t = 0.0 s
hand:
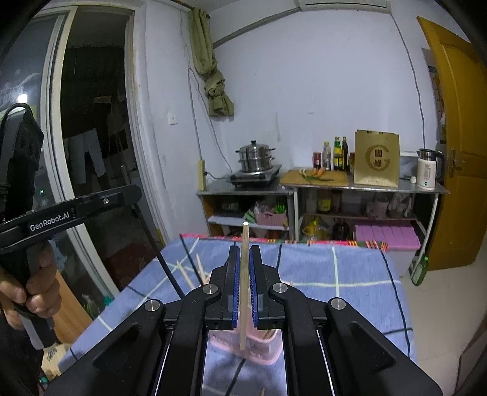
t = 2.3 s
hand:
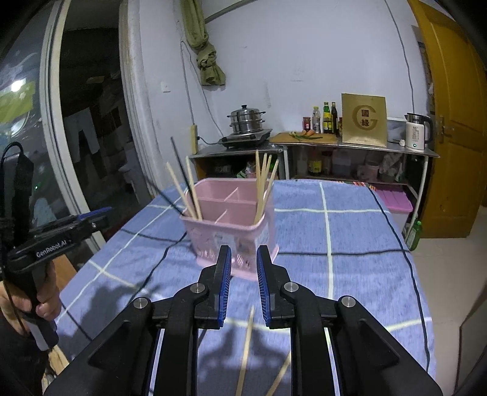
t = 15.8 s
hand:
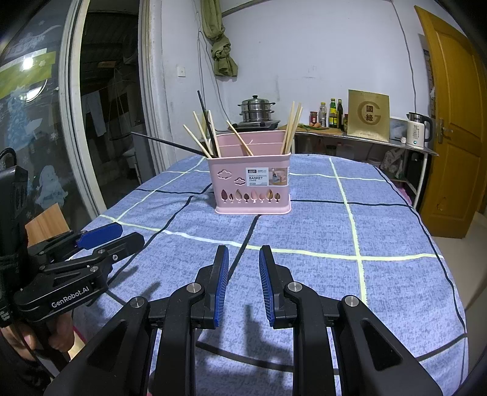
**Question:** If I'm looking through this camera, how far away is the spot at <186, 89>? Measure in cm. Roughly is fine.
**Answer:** 119 centimeters

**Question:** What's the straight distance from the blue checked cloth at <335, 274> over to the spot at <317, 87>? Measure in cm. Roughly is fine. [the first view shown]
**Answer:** 138 centimeters

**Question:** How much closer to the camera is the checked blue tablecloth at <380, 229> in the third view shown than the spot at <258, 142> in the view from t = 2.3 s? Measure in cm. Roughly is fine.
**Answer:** 99 centimeters

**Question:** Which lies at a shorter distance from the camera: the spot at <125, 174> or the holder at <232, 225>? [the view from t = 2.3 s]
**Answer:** the holder at <232, 225>

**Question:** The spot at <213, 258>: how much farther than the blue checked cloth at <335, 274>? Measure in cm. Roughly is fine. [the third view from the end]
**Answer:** 16 centimeters

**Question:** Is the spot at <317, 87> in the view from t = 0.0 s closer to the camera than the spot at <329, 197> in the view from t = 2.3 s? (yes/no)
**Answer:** no

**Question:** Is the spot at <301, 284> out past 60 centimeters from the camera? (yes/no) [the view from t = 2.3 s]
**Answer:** no

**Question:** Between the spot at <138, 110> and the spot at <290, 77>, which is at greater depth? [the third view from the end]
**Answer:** the spot at <290, 77>

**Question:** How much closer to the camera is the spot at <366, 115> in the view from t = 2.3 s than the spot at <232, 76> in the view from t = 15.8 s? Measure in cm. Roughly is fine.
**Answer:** 72 centimeters

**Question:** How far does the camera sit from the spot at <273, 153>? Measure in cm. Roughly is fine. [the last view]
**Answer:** 34 centimeters

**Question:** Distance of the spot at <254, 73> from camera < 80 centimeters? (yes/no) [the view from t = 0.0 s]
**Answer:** no

